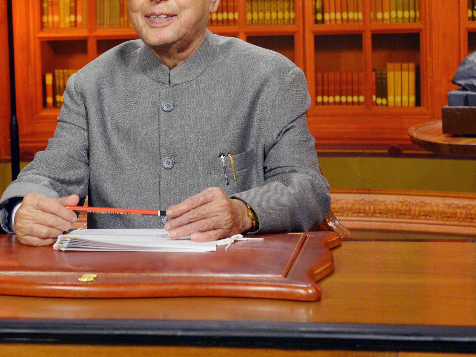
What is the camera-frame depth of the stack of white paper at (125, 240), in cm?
139.3
